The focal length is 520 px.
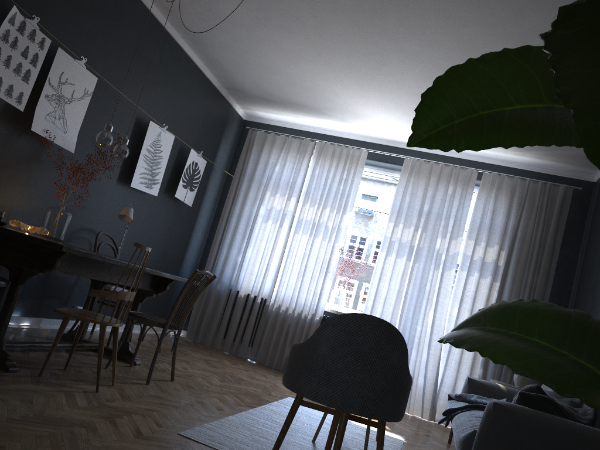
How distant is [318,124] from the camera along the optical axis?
6507mm

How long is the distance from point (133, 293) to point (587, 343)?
289 centimetres

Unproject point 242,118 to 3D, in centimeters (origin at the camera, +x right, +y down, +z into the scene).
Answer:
(-77, -154, 692)

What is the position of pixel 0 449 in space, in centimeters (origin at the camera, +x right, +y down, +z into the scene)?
(-104, 75, 180)

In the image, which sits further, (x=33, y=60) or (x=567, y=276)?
(x=567, y=276)

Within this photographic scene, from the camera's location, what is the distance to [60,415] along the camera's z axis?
91.5 inches

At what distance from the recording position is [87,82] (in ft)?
13.4

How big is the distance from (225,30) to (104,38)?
1.10 metres

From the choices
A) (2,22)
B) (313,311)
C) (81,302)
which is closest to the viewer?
(2,22)

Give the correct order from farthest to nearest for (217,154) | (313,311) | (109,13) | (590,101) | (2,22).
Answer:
1. (217,154)
2. (313,311)
3. (109,13)
4. (2,22)
5. (590,101)

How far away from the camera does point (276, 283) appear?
20.3 feet

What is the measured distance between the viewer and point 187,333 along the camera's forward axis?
6.34 m

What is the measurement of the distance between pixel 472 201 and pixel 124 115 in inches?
157

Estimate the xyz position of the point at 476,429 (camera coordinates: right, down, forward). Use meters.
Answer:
(0.97, 1.08, 2.86)

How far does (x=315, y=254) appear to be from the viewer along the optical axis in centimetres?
614

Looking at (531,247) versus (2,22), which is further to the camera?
(531,247)

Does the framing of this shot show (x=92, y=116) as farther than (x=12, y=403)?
Yes

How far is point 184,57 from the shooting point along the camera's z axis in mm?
5391

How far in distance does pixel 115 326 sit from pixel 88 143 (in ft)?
6.69

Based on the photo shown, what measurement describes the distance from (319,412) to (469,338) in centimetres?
383

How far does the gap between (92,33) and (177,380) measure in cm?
280

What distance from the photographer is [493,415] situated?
7.83ft

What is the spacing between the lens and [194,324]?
634 cm
